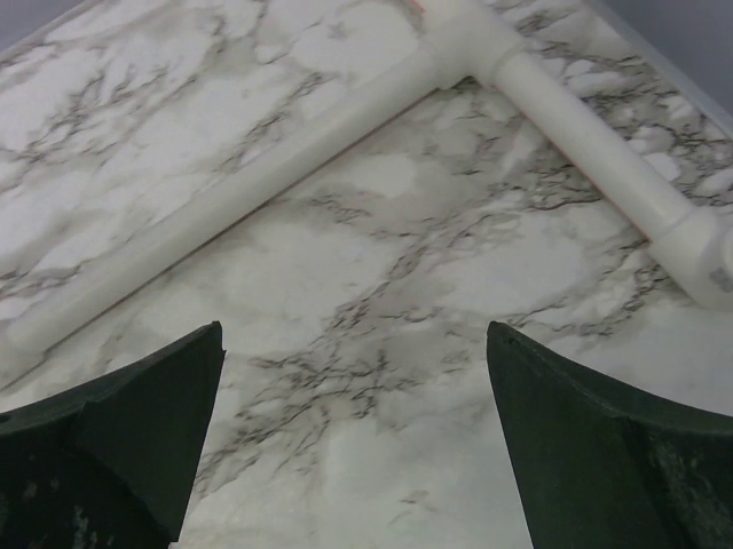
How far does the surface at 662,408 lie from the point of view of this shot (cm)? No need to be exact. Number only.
8
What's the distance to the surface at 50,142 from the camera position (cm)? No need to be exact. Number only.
34
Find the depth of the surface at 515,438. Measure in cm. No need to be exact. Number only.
12
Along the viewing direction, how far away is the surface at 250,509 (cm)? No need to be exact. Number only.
23
